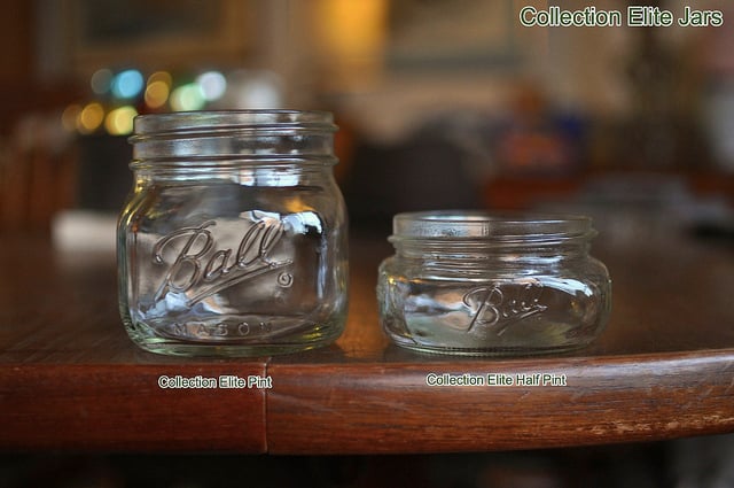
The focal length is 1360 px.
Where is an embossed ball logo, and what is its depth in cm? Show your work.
Location: (218, 263)
Edges: (154, 262), (291, 260)
Size in the image = √((291 − 154)² + (262 − 260)²) = 137 px
Real size ≈ 5.8 cm
Distance from the camera = focal length × real size ÷ size in the image = 1360 × 5.8 ÷ 137 = 57.6 cm
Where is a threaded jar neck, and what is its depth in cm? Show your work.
Location: (233, 138)
Edges: (130, 140), (332, 136)
Size in the image = √((332 − 130)² + (140 − 136)²) = 202 px
Real size ≈ 8.6 cm
Distance from the camera = focal length × real size ÷ size in the image = 1360 × 8.6 ÷ 202 = 57.9 cm
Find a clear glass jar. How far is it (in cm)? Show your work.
Location: (233, 234)
Edges: (224, 354), (242, 113)
Size in the image = √((242 − 224)² + (354 − 113)²) = 242 px
Real size ≈ 10.2 cm
Distance from the camera = focal length × real size ÷ size in the image = 1360 × 10.2 ÷ 242 = 57.3 cm
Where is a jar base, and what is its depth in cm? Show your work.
Location: (231, 348)
Edges: (134, 341), (336, 339)
Size in the image = √((336 − 134)² + (341 − 339)²) = 202 px
Real size ≈ 8.4 cm
Distance from the camera = focal length × real size ÷ size in the image = 1360 × 8.4 ÷ 202 = 56.6 cm
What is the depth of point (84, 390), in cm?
52.9
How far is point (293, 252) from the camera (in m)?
0.572
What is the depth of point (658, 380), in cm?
53.7
